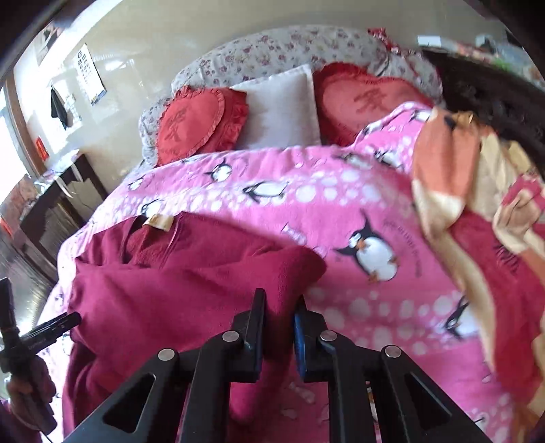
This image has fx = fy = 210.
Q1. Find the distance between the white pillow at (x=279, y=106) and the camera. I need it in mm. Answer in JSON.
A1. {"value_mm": 532}

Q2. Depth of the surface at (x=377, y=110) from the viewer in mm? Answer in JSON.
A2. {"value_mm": 469}

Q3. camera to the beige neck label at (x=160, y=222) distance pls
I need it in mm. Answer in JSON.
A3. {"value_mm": 225}

